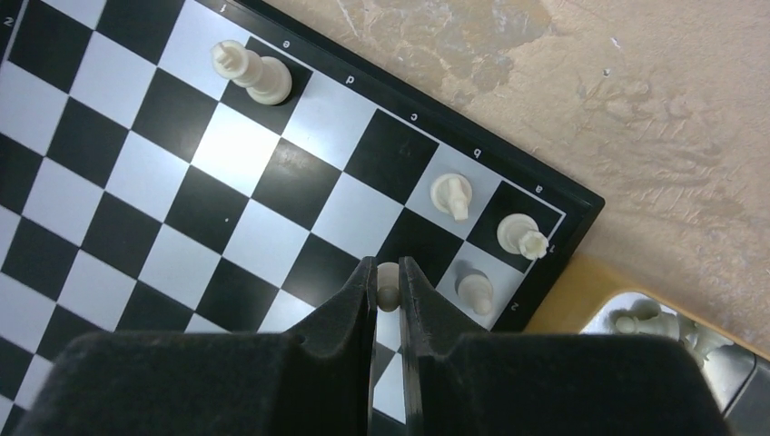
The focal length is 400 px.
whats closer to the camera the knight or the cream-white pawn @ (389, 281) the cream-white pawn
need width of the white pawn @ (476, 289)
In centimetres, please. ~1.8 centimetres
Which is at a greater distance from the camera, the king or the white pawn @ (476, 289)? the white pawn
